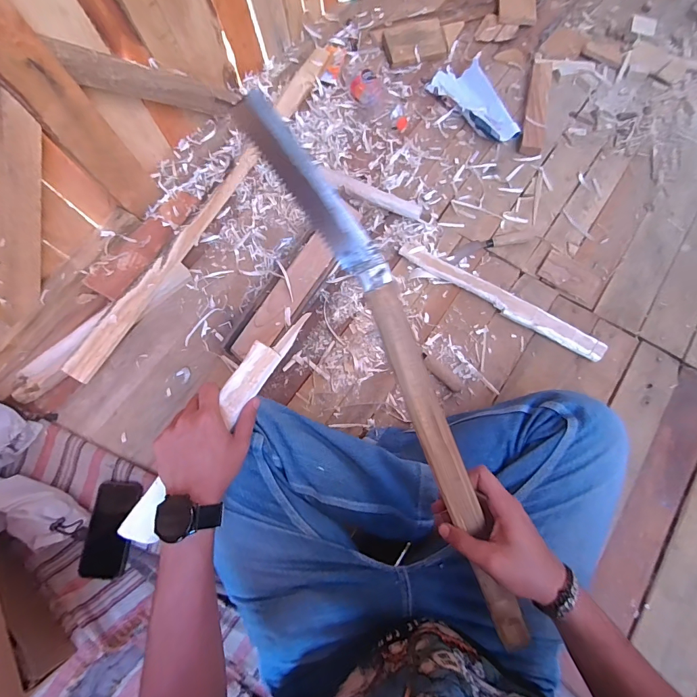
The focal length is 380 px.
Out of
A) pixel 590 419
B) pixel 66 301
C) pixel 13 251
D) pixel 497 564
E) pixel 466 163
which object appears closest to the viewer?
pixel 497 564

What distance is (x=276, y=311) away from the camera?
0.726m

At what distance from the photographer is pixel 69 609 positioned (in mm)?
616

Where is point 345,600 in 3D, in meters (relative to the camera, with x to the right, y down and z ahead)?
(-0.003, 0.309, 0.469)

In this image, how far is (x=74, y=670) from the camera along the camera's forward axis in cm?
59.6

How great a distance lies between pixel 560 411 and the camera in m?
0.513

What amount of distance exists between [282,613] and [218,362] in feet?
1.453

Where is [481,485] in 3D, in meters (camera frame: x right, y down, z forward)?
(0.135, 0.140, 0.389)

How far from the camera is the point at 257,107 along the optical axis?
12.79 inches

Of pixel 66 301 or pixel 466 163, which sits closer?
pixel 66 301

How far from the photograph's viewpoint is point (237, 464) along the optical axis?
0.428 m

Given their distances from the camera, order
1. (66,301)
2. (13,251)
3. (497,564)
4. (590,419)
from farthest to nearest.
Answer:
(66,301) > (13,251) > (590,419) > (497,564)

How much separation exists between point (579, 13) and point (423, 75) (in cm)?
47.5

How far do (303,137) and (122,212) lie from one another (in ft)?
1.452

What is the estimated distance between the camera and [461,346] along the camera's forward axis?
2.491ft

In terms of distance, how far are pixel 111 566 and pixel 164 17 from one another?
973mm

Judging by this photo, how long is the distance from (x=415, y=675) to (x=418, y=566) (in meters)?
0.165

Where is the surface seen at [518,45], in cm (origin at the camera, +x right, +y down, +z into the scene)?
(44.0, -78.3, 97.3)

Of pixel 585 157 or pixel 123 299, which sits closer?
pixel 123 299

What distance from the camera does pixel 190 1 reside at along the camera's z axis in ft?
2.335

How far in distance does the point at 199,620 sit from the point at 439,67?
1.206 metres

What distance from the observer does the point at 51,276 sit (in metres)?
0.740

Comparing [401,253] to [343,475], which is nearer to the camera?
[343,475]
